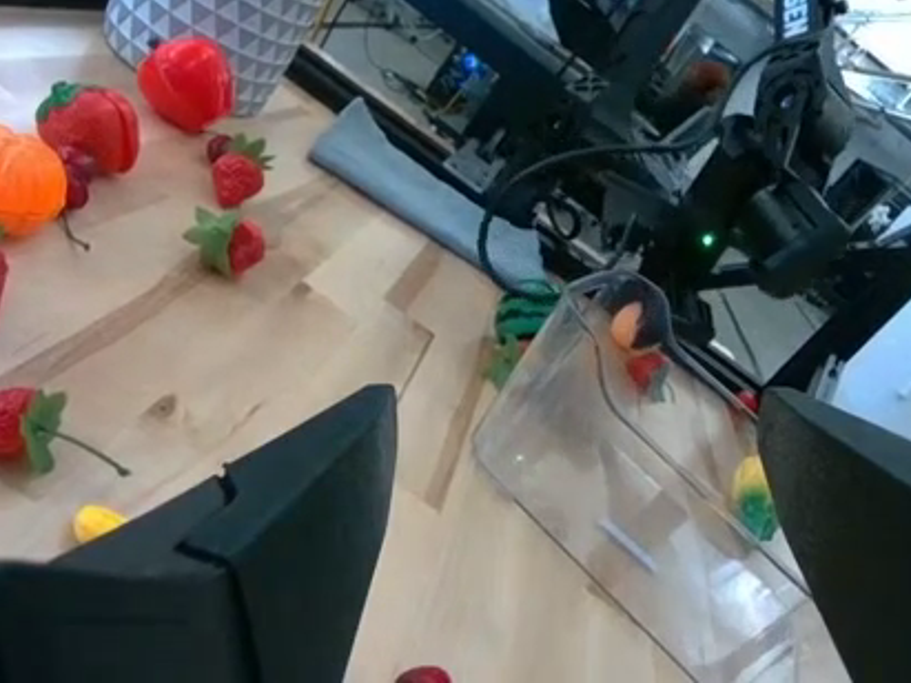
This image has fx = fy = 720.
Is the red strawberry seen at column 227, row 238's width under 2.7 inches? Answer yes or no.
Yes

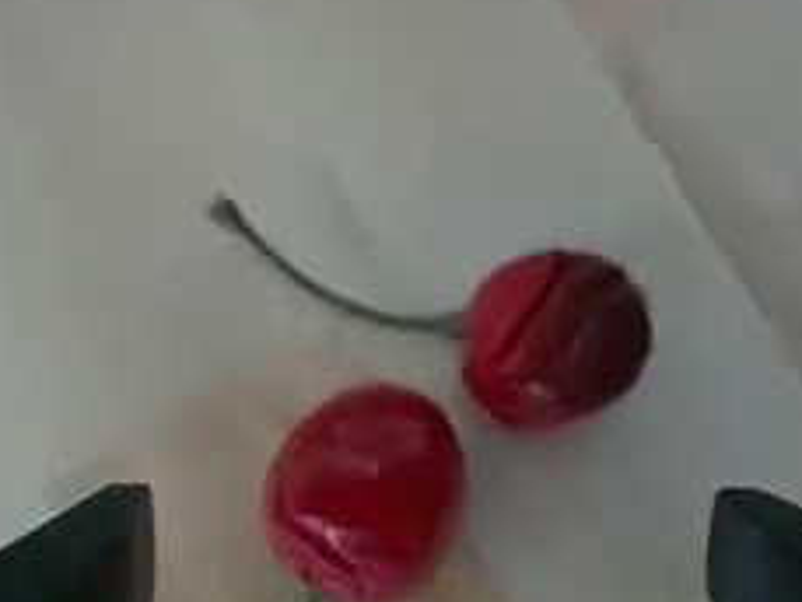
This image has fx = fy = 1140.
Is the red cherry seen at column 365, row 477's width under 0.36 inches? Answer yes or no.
No

